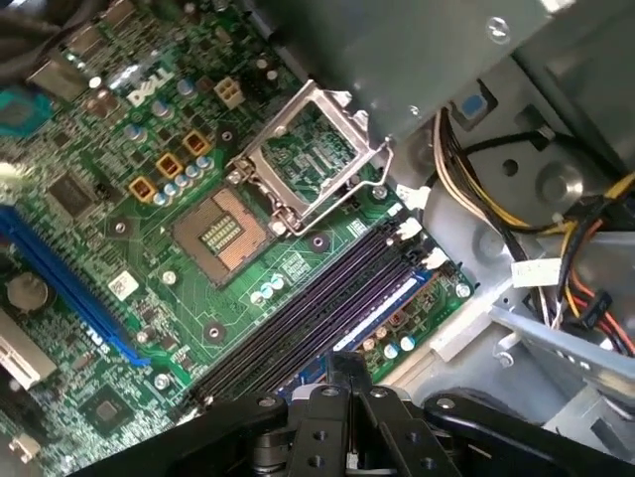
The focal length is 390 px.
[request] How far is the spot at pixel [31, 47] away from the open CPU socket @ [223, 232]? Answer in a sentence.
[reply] The distance is about 11.0 centimetres.
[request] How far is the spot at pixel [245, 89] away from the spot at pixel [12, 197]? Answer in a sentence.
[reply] The distance is about 13.5 centimetres.
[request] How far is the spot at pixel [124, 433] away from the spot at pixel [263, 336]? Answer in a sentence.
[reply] The distance is about 9.4 centimetres.
